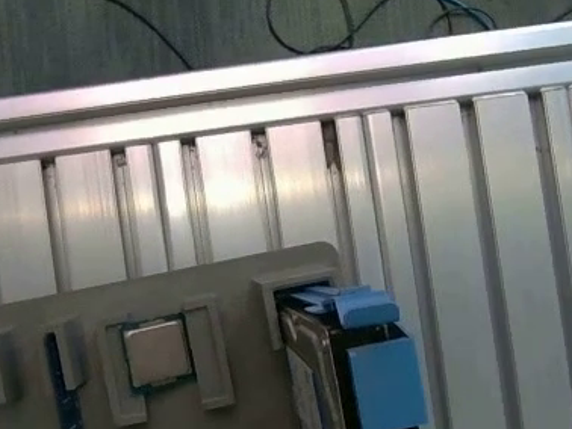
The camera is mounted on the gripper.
Q: Find the true width of the processor chip.
[A] 2.0 cm [B] 3.2 cm
A: B
Q: What is the distance between the camera and the memory stick?
[A] 31.0 cm [B] 66.2 cm
A: A
Q: Which is closer: the disk, the tray?
[A] the tray [B] the disk
A: B
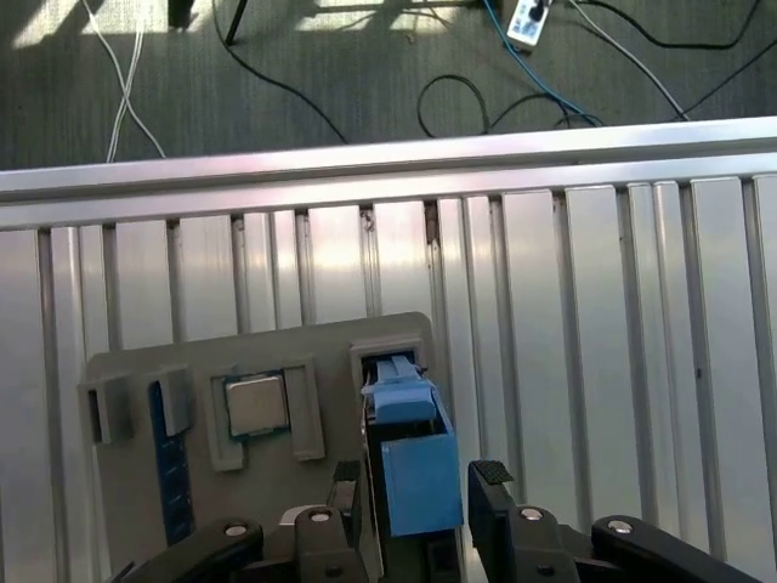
Q: Find the true width of the square processor chip.
[A] 1.6 cm [B] 3.1 cm
A: B
Q: What is the distance between the camera and the square processor chip?
[A] 78.5 cm [B] 46.4 cm [C] 132.7 cm [D] 27.4 cm
A: D
